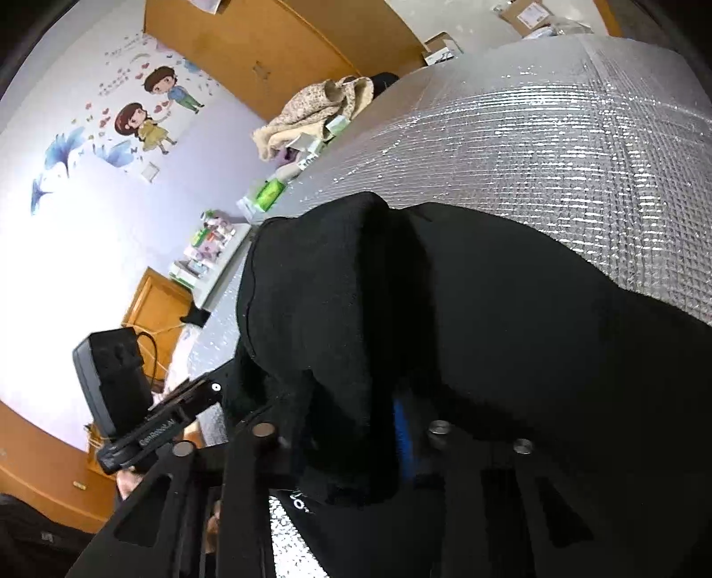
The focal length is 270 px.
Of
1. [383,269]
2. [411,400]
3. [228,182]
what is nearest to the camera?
[411,400]

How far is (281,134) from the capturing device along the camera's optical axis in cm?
83.5

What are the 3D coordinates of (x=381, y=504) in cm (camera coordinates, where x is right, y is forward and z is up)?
(1.2, 9.7, -8.8)

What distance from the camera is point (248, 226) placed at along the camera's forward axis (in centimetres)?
105.4

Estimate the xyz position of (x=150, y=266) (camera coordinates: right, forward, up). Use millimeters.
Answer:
(-1093, 1163, 206)

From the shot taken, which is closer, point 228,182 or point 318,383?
point 318,383

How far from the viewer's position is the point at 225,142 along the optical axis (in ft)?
4.067

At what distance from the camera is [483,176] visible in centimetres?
15.5

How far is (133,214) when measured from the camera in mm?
1039

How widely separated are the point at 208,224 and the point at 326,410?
142.6 centimetres

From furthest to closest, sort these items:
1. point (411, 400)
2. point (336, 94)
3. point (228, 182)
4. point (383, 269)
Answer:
point (228, 182)
point (336, 94)
point (383, 269)
point (411, 400)

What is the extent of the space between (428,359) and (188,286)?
4.578 ft

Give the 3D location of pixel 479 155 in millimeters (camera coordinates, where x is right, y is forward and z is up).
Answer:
(92, 167, 111)

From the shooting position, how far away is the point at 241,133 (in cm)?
127.7

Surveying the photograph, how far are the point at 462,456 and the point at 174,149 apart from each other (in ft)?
5.528

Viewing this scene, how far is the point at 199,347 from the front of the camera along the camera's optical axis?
380 mm

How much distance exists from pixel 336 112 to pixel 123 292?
136.0cm

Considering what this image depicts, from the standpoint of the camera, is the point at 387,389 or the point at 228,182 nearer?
the point at 387,389

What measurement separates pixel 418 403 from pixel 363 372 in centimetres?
2.4

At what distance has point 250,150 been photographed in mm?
1345

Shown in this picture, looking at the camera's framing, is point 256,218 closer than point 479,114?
No

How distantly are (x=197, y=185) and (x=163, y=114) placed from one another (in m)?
0.513

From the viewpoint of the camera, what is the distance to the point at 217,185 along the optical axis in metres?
1.292
